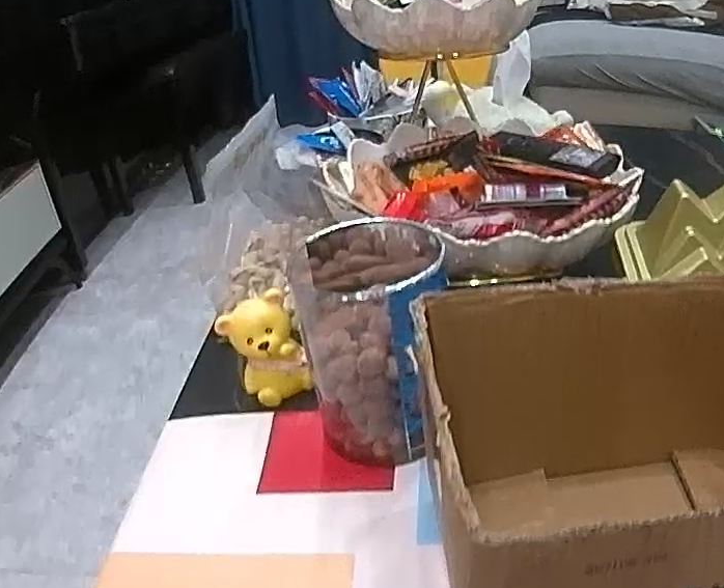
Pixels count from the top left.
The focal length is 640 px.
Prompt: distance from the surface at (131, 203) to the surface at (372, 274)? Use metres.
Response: 1.91 meters

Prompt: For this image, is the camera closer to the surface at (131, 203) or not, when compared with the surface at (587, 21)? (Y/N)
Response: N

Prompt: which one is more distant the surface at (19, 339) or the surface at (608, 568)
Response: The surface at (19, 339)

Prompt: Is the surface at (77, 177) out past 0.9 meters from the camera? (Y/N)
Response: Y

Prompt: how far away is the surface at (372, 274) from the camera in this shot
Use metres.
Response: 0.45 meters

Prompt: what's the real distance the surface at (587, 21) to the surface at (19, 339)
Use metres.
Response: 1.88 meters

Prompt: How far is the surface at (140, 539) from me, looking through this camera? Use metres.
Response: 0.40 meters

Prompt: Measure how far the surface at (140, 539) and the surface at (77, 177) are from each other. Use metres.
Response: 1.77 meters

